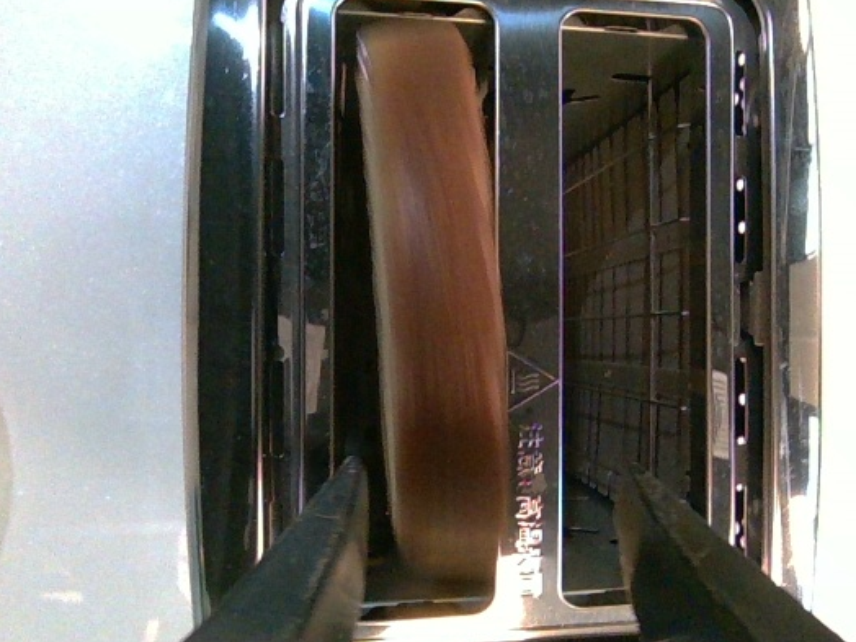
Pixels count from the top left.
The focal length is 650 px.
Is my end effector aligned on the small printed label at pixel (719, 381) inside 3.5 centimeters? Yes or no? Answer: No
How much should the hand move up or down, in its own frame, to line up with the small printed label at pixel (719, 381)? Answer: 2.4 centimeters down
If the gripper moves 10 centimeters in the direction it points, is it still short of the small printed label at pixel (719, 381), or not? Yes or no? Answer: No
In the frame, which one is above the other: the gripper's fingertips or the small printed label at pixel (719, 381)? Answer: The small printed label at pixel (719, 381)
